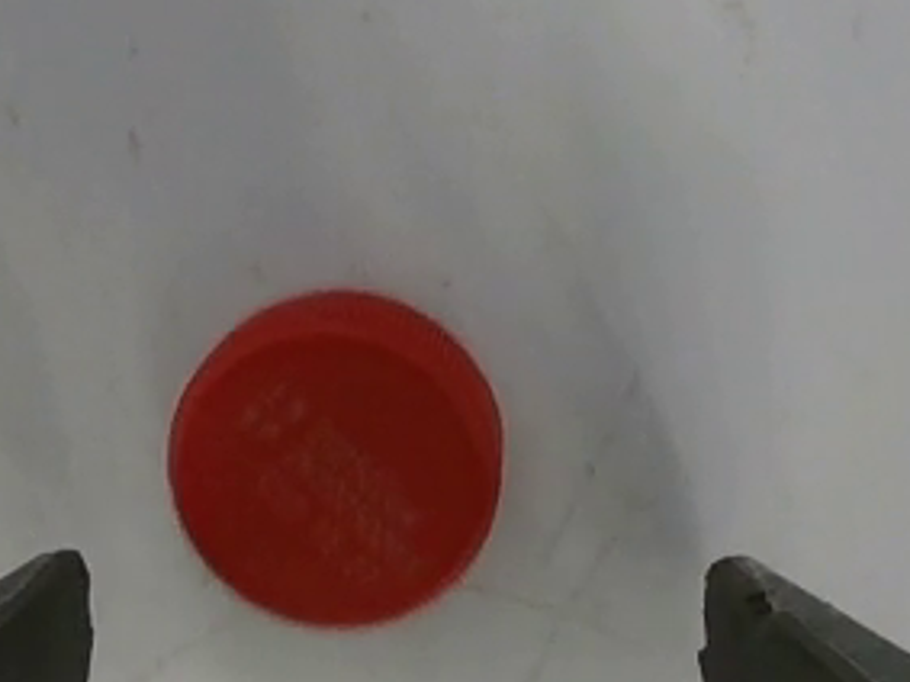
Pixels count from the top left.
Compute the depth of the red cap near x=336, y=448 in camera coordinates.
14.4 centimeters
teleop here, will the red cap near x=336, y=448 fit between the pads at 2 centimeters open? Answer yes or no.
No
